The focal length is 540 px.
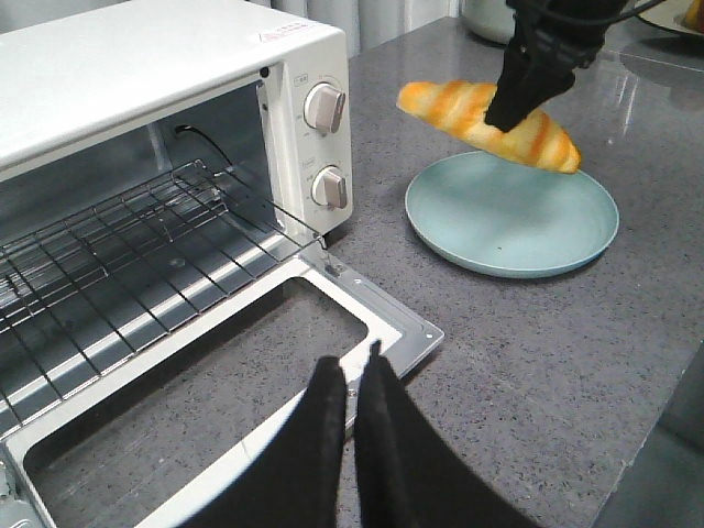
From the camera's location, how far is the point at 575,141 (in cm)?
66.4

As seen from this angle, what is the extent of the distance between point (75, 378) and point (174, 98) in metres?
0.197

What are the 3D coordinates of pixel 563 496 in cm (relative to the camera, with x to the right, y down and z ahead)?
(12.8, 15.5, 33.3)

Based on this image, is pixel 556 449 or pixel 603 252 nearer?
pixel 556 449

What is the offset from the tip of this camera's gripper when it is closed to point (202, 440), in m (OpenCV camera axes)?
(-0.101, 0.101, 0.252)

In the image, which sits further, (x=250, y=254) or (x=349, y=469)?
(x=250, y=254)

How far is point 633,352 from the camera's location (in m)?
0.416

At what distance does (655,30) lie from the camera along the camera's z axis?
0.947 meters

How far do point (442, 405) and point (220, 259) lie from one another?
22.3 centimetres

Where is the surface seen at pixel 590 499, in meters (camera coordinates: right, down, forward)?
(0.143, 0.156, 0.331)

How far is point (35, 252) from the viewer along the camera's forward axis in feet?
1.545

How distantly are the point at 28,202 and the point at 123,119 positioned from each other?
0.214m

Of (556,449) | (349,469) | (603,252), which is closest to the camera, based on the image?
(349,469)

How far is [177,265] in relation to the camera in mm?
473

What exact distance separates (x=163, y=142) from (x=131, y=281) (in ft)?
0.442

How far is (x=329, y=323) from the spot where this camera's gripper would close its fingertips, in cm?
33.2

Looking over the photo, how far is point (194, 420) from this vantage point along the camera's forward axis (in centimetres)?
38.0

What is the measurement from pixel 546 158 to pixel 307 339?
240mm

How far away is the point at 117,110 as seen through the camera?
0.307m

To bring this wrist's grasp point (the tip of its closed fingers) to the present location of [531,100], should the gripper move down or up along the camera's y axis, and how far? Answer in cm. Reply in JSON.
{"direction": "up", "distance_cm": 13.8}

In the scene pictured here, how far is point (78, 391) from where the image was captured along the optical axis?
355 mm

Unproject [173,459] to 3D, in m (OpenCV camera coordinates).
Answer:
(-0.118, 0.142, 0.359)

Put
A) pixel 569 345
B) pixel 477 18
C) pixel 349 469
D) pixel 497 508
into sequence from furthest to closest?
pixel 477 18, pixel 569 345, pixel 349 469, pixel 497 508

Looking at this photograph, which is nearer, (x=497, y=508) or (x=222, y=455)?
(x=497, y=508)

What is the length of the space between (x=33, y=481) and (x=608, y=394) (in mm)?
390

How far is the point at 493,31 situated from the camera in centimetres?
90.2

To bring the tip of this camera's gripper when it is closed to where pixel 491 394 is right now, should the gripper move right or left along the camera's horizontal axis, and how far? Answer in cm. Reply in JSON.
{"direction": "right", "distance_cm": 10.0}
